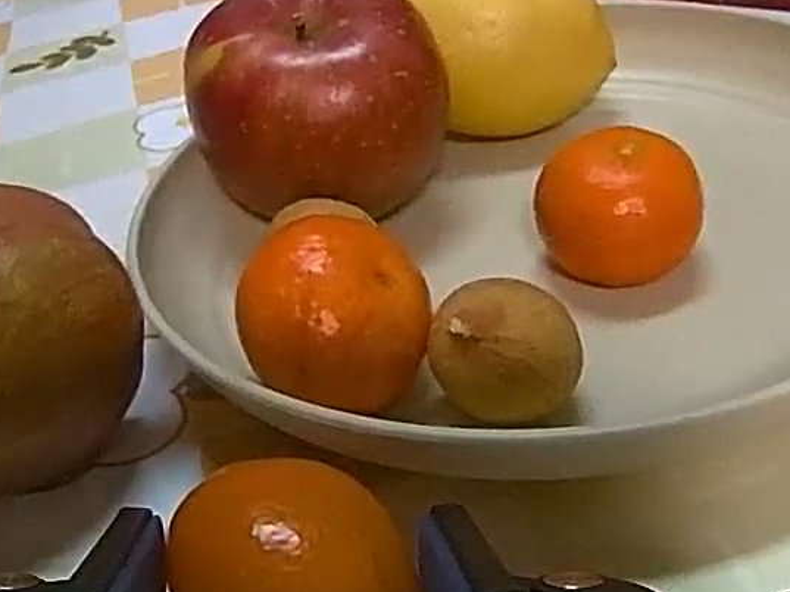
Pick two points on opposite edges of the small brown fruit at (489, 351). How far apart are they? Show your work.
Real span ≈ 2.8 cm
Edges: (427, 351), (581, 351)
Span in the image = 581 - 427 = 154 px
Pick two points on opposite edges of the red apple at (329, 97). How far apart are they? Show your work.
Real span ≈ 6.1 cm
Edges: (186, 97), (446, 97)
Span in the image = 446 - 186 = 260 px
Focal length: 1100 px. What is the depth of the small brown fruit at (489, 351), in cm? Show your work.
Depth = focal length · real span / span in the image = 1100 · 2.8 / 154 = 20.0 cm
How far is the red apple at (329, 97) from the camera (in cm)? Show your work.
Depth = focal length · real span / span in the image = 1100 · 6.1 / 260 = 25.8 cm
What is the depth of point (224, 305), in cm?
24.9
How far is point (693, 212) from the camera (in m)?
0.220
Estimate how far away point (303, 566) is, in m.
0.128
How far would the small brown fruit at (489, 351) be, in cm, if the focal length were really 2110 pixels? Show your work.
Depth = focal length · real span / span in the image = 2110 · 2.8 / 154 = 38.4 cm
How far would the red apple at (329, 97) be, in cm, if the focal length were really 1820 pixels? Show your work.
Depth = focal length · real span / span in the image = 1820 · 6.1 / 260 = 42.7 cm
